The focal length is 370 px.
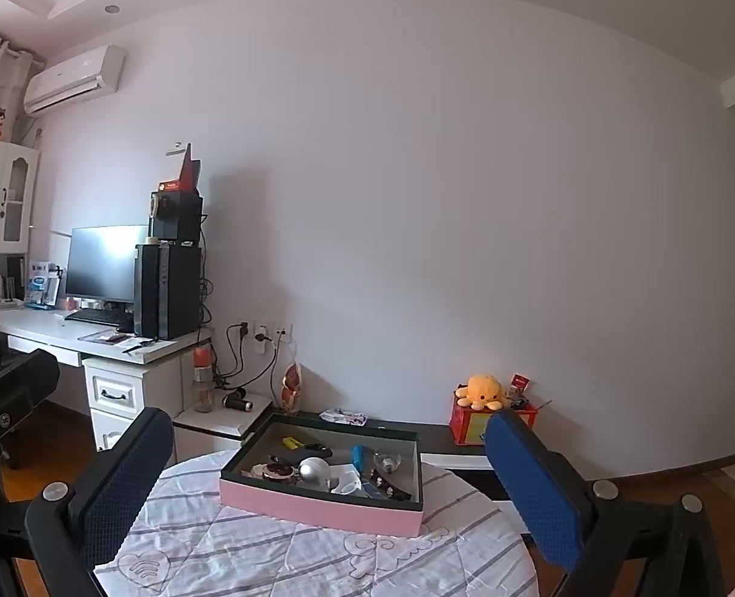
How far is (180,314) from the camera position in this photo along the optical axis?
134.7cm

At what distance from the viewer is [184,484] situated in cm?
46.6

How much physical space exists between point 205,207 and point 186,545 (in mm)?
1501

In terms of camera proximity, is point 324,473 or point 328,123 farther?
point 328,123

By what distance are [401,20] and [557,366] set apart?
1.795 m

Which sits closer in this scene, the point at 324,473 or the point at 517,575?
the point at 517,575

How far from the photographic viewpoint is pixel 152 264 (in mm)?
1228

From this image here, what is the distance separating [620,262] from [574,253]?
0.280 metres

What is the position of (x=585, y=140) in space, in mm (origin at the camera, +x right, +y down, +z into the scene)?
(1071, -758, 1470)

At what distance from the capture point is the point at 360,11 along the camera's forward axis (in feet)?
4.825

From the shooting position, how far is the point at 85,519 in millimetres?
53

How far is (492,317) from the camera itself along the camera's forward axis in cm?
153.2

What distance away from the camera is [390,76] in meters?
1.493

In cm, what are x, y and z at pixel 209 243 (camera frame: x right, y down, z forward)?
(-70.3, -25.0, 155.9)

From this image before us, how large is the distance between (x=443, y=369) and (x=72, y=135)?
8.036 feet

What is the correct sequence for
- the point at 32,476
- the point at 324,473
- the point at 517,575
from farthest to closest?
the point at 32,476
the point at 324,473
the point at 517,575

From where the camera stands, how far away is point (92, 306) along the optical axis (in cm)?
156.3

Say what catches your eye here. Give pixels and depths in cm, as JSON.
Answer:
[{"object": "wood floor", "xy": [49, 436], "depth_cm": 143.1}, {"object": "white desk", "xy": [49, 329], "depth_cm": 117.2}, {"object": "plain pale wall", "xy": [455, 193], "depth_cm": 151.3}, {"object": "wall air conditioner", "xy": [73, 79], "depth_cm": 137.1}, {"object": "dark monitor", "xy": [100, 264], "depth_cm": 142.6}]
